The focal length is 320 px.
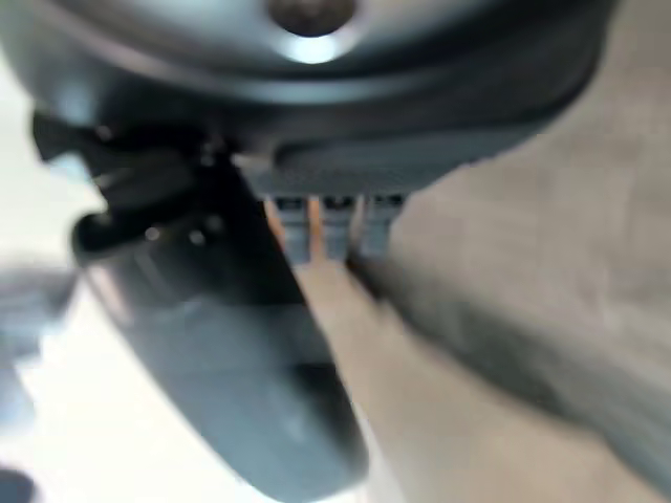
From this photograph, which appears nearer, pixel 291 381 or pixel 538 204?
pixel 291 381

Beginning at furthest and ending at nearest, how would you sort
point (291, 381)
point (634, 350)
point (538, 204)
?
1. point (538, 204)
2. point (634, 350)
3. point (291, 381)

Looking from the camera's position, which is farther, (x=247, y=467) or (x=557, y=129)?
(x=557, y=129)

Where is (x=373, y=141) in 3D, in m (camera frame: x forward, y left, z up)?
(0.063, -0.008, 0.024)

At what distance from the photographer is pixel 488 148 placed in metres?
0.067

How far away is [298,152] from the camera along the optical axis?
6.4 centimetres

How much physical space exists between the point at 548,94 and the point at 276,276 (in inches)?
2.49

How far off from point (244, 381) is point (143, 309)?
25 millimetres

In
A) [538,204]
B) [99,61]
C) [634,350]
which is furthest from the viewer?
[538,204]

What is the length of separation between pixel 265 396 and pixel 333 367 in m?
0.020

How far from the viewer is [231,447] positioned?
2.90 inches

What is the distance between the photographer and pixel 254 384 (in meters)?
0.067

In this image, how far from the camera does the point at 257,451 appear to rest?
0.243 feet

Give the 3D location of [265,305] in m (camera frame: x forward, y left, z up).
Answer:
(0.065, 0.014, -0.009)

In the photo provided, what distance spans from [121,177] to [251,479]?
0.253 feet

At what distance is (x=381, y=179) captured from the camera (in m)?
0.074

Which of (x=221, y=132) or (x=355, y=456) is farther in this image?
(x=355, y=456)

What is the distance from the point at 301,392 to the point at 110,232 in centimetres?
5.2

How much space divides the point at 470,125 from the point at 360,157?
2.2 cm

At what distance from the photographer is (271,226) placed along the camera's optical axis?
0.233 ft

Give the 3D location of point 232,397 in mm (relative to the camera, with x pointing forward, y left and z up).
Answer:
(68, 22, -29)

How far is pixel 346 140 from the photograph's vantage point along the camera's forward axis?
62 millimetres

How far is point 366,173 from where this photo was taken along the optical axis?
71 mm
